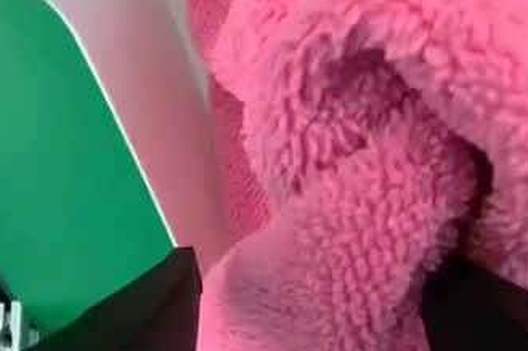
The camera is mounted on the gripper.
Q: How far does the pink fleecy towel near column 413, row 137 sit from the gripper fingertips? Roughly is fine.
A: About 36 millimeters.
